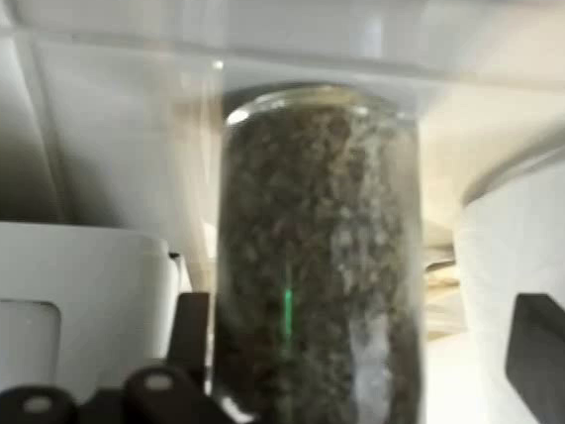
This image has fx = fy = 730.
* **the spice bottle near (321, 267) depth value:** 14.4 centimetres
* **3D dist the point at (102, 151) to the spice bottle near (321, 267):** 6.3 centimetres
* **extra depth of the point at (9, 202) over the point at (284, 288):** 6.1 centimetres
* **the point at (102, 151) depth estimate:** 17.2 centimetres
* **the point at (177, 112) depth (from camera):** 15.4 centimetres
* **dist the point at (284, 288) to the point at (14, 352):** 6.3 centimetres
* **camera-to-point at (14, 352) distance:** 15.6 centimetres
